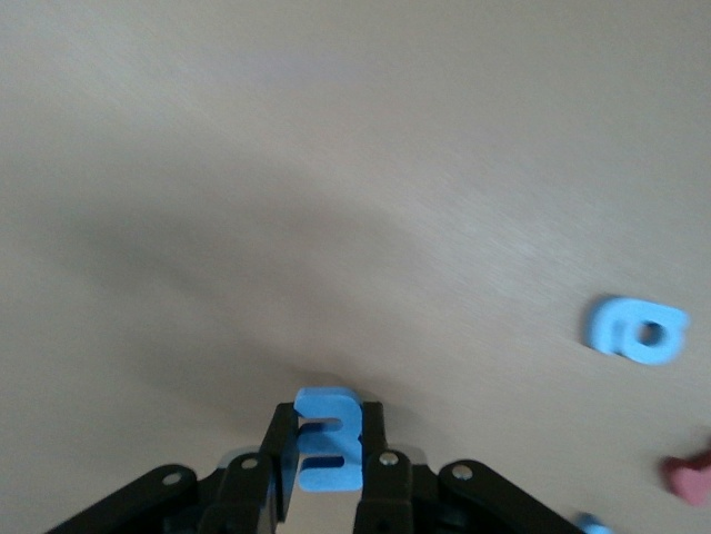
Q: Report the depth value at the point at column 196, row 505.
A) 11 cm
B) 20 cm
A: A) 11 cm
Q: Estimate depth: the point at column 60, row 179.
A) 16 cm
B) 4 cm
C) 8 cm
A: A) 16 cm
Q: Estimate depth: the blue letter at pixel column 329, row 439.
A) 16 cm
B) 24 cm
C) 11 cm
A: A) 16 cm
